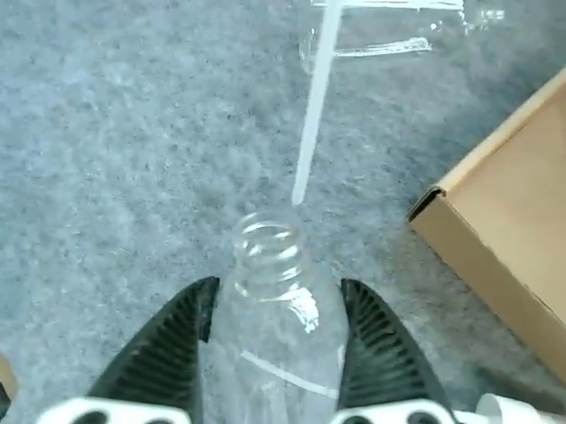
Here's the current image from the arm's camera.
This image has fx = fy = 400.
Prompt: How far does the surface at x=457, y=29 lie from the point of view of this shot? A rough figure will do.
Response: Roughly 10 in.

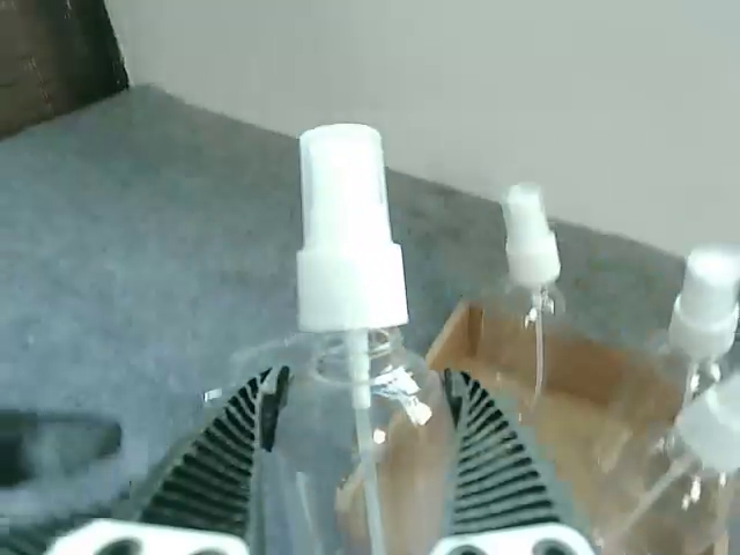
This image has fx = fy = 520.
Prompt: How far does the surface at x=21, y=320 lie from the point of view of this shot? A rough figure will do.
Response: Roughly 15 in.

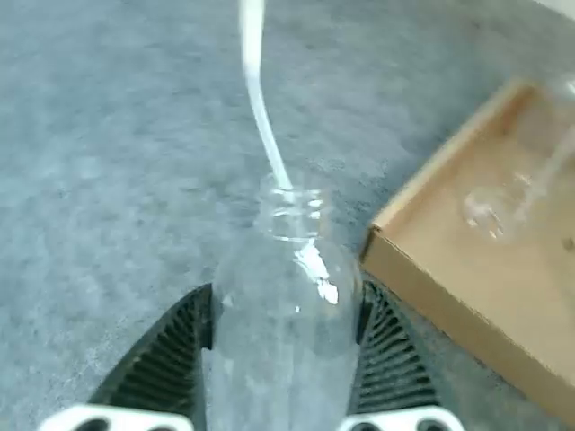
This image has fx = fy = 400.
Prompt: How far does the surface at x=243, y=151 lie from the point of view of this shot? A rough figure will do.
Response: Roughly 10 in.

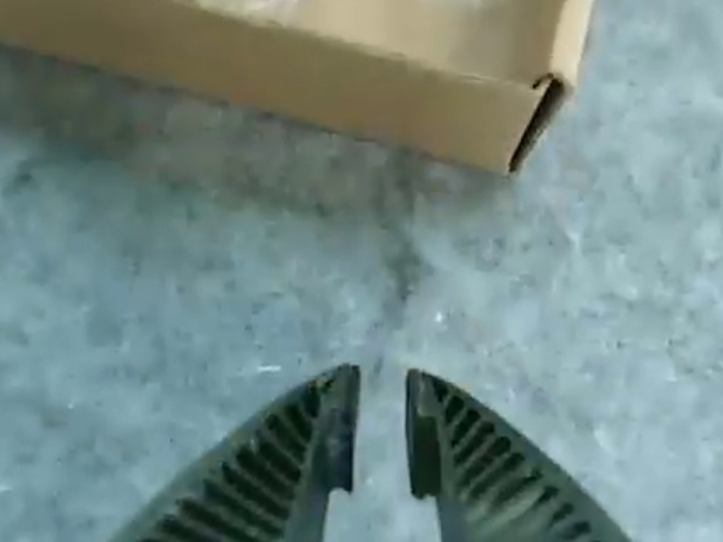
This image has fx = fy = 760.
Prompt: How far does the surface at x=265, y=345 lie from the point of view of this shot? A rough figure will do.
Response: Roughly 7 in.

